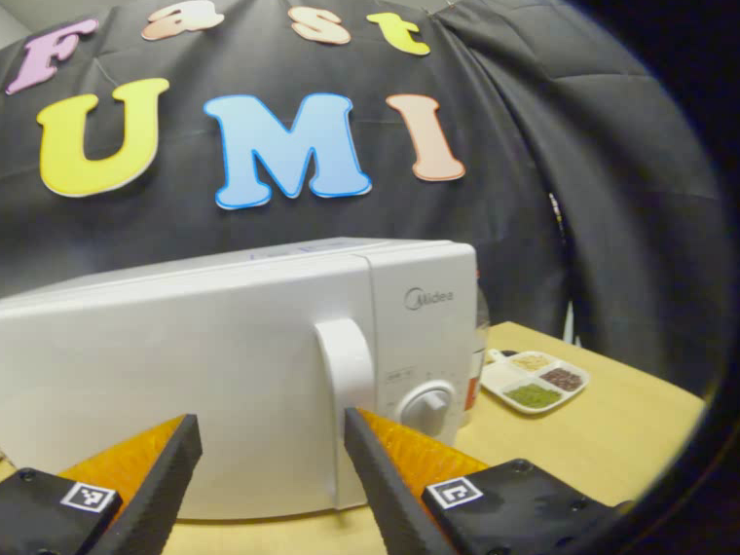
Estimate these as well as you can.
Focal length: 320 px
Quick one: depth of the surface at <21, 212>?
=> about 319 millimeters
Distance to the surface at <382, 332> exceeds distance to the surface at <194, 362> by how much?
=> about 39 millimeters
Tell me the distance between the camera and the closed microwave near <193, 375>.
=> about 138 millimeters
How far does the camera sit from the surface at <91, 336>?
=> about 113 millimeters
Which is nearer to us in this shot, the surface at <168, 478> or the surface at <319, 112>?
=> the surface at <168, 478>
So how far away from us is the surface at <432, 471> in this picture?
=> about 92 millimeters
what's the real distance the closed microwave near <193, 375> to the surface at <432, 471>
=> about 130 millimeters
